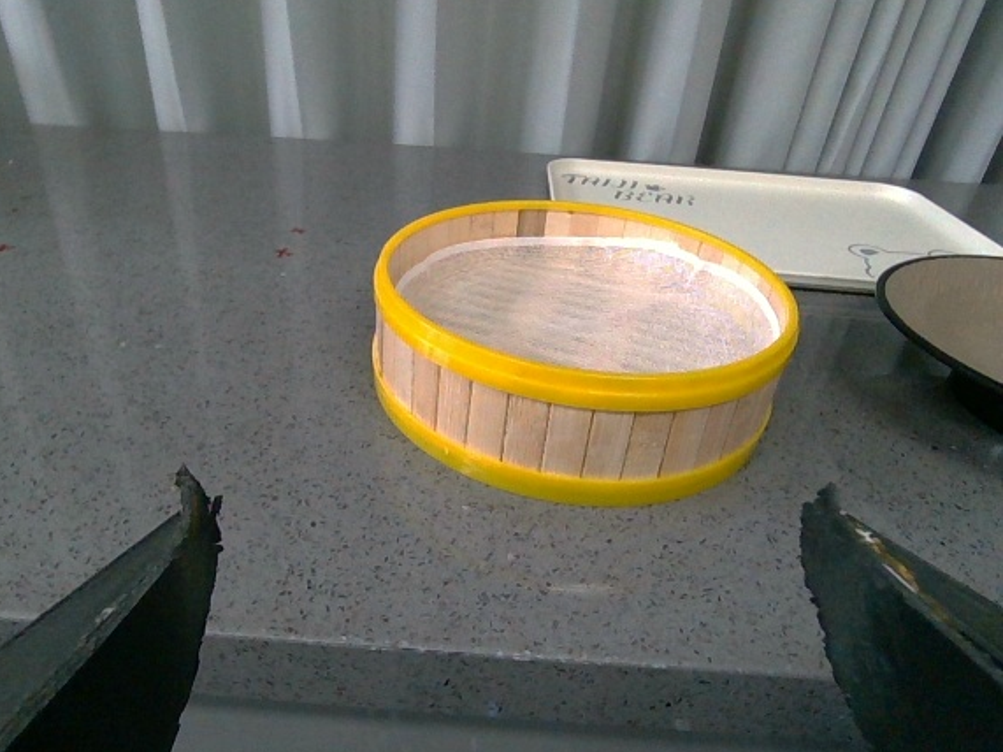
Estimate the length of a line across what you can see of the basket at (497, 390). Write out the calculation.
Actual size ≈ 18.8 cm
Edge pixels: (377, 313), (773, 392)
Size in the image = √((773 − 377)² + (392 − 313)²) = 404 px
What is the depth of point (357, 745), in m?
0.265
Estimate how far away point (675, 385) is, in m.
0.284
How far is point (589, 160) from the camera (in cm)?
76.7
